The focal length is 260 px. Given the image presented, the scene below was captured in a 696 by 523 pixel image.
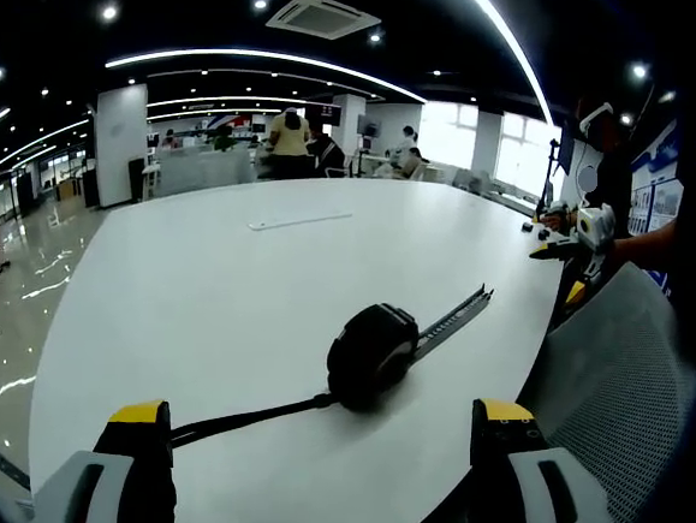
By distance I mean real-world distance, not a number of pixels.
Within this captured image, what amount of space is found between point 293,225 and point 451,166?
6.002 metres

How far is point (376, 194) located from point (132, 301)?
3.245ft

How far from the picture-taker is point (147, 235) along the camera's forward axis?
1.657 ft

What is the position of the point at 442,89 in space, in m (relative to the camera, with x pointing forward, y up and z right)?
(4.686, 4.049, 2.255)

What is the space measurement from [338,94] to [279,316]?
7.866 metres

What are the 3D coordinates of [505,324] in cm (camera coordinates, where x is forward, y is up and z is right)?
(34.7, -9.5, 25.6)

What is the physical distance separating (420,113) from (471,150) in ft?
5.971

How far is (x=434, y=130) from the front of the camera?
5.859 m

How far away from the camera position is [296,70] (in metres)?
4.442

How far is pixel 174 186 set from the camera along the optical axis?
0.975m

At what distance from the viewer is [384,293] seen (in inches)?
15.19

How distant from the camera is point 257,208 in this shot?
0.723 m

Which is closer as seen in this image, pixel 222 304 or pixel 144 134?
pixel 222 304

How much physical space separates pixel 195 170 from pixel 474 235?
48.62 inches

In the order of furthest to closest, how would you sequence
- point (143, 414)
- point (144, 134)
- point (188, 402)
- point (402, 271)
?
point (144, 134)
point (402, 271)
point (188, 402)
point (143, 414)

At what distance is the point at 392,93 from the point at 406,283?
23.957ft

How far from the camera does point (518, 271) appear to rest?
1.812 ft

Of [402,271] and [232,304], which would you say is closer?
[232,304]

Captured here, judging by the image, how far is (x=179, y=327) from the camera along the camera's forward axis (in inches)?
10.33

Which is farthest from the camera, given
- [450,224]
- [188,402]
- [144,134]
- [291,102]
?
[291,102]

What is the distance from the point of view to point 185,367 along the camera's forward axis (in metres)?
0.213

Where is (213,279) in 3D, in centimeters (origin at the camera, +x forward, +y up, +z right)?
(36.7, -2.6, -21.4)
